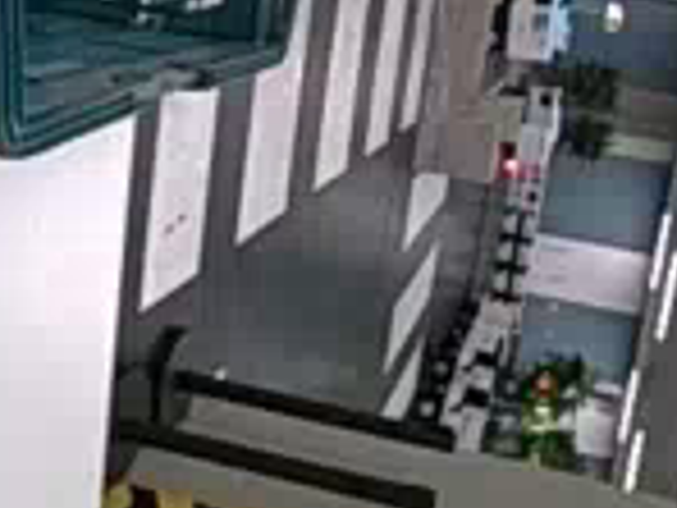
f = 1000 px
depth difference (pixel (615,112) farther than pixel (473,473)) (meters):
9.37
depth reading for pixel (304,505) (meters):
2.88
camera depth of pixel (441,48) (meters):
6.83
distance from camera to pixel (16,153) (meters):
0.30
